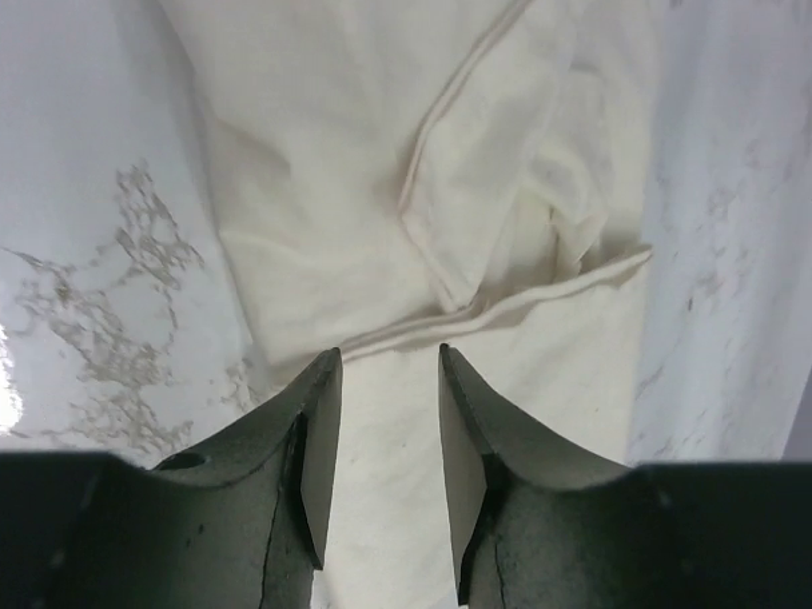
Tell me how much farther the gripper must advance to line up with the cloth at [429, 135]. 11.9cm
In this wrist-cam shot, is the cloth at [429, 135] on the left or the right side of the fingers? right
